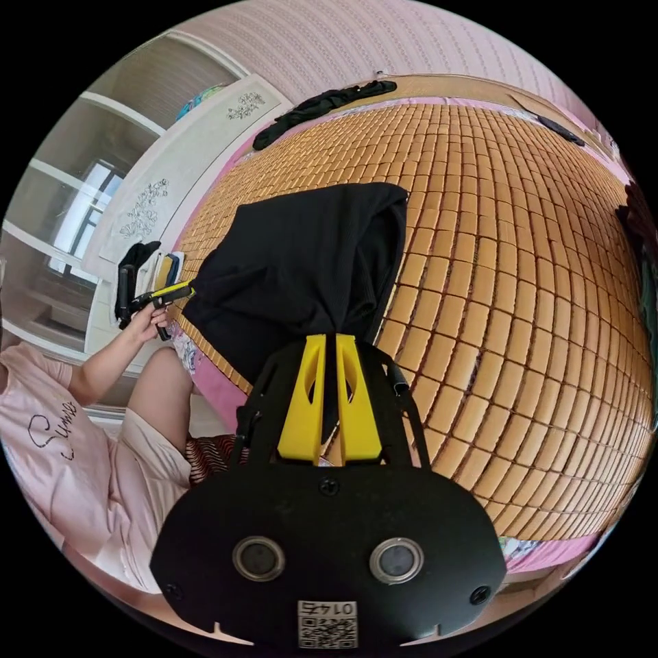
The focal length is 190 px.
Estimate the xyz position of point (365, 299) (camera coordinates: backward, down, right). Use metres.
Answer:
(-0.180, -0.034, 0.037)

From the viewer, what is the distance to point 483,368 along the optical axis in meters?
0.128

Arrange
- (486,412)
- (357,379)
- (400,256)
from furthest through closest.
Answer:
(400,256), (486,412), (357,379)

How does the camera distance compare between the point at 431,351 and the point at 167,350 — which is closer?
the point at 431,351

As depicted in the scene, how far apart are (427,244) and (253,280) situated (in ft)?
0.722

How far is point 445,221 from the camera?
16.9 centimetres

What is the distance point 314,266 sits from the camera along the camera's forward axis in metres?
0.206

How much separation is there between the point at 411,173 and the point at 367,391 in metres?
0.308

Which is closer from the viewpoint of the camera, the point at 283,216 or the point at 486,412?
the point at 486,412

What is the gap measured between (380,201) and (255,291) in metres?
0.194

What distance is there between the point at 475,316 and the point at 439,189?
17.6 centimetres

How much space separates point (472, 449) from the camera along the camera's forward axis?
116 mm

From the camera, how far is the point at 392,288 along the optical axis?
0.580 feet

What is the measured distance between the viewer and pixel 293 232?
244mm

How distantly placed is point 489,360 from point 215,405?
37.9cm

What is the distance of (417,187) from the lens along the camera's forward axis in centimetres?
19.7

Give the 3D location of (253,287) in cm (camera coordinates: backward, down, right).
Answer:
(-24.6, -6.4, -10.1)

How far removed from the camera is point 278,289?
8.69 inches

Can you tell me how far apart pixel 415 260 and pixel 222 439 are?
59.7cm

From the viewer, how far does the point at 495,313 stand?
0.130 meters

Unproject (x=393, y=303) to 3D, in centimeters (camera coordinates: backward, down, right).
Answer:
(-18.0, -3.0, 6.4)

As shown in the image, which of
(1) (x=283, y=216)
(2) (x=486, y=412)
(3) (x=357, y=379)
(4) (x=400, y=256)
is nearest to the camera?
(3) (x=357, y=379)

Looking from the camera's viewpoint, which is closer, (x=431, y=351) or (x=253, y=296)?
(x=431, y=351)
